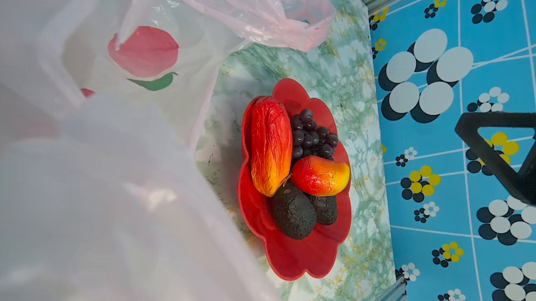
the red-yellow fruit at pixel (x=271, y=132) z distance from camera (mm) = 316
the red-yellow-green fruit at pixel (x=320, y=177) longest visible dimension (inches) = 3.1
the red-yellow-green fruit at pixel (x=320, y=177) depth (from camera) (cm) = 35.5
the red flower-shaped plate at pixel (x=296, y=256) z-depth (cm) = 37.9
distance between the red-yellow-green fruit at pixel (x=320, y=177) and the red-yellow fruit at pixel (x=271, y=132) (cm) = 8.7
